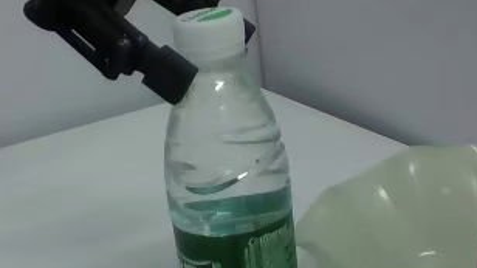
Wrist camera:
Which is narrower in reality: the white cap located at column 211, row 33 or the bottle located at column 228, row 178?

white cap

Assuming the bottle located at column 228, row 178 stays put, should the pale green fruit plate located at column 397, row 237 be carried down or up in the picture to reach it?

up

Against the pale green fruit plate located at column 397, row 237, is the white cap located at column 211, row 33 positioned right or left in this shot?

left

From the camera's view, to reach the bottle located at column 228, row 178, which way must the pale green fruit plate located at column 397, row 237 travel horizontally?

left

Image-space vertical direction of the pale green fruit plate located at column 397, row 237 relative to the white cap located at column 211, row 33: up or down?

down

